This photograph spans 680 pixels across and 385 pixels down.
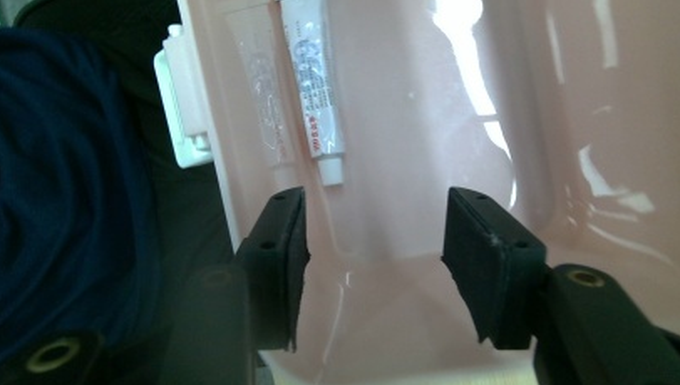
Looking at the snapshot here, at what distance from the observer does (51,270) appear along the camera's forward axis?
0.948 ft

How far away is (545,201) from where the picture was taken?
222mm

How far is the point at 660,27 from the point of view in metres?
0.201

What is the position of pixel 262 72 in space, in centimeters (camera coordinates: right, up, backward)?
(-4.9, 7.6, -23.1)

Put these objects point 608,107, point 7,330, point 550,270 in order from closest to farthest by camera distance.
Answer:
point 550,270 → point 608,107 → point 7,330

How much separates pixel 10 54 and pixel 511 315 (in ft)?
1.322

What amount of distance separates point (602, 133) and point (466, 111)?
0.079 m

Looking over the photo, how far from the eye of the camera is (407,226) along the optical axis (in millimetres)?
235

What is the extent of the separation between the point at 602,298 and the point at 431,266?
17.8cm

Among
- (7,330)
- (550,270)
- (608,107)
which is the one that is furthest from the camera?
(7,330)

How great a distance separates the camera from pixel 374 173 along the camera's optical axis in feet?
0.771

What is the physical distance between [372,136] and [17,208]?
0.903 feet

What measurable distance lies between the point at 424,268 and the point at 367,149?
86 mm

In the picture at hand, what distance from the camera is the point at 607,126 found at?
211 mm

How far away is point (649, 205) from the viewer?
21.3cm

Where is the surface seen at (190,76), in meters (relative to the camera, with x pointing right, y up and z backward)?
(-0.048, 0.037, -0.117)

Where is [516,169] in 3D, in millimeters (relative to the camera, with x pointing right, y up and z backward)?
(109, 14, -222)

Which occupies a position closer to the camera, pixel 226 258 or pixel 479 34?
pixel 479 34

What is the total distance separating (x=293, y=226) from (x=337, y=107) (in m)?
0.152

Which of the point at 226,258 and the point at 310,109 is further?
the point at 226,258

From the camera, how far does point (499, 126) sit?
0.221 m

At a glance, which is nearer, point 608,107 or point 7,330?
point 608,107

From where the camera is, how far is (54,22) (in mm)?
347
